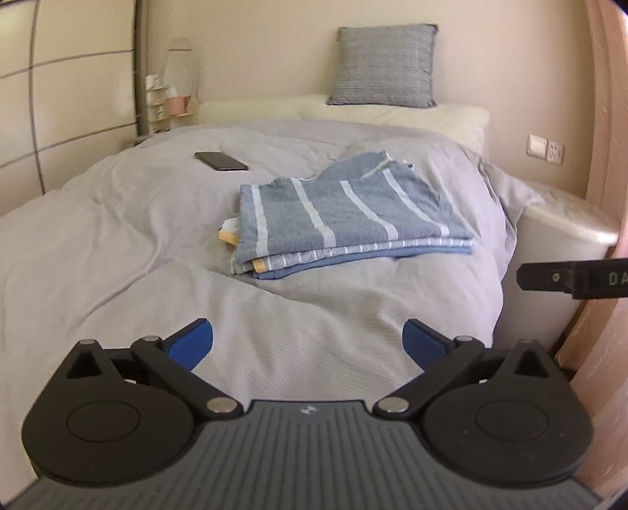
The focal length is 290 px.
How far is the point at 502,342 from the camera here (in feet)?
2.566

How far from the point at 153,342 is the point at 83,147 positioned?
219.3 cm

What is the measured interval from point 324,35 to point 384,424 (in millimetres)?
1430

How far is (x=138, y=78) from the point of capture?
162.7 cm

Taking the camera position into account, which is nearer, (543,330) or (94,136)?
(543,330)

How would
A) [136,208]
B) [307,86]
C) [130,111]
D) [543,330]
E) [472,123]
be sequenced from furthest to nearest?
1. [130,111]
2. [307,86]
3. [472,123]
4. [543,330]
5. [136,208]

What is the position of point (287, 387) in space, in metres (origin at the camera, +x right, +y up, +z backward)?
(-0.017, -0.099, -0.198)

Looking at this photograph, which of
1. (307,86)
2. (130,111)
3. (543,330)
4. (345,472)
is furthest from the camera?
(130,111)

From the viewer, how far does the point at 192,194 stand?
498mm

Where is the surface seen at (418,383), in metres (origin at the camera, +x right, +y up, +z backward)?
(0.029, -0.035, -0.068)

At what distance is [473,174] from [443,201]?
0.322 m

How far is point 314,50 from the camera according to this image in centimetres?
109.9

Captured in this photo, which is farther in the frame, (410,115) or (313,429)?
(410,115)

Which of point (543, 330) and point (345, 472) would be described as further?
point (543, 330)

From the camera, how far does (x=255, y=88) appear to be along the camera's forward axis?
4.352 feet

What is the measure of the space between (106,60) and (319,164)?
200.6 cm

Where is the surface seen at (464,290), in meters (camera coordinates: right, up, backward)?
(0.174, -0.042, -0.294)

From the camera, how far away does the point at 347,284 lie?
0.302 m

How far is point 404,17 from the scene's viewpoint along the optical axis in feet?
2.799

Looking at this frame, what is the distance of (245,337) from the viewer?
0.240 metres

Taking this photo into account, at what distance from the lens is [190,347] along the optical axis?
111mm

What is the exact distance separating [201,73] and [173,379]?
1.913m

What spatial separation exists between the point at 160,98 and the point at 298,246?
6.695 ft
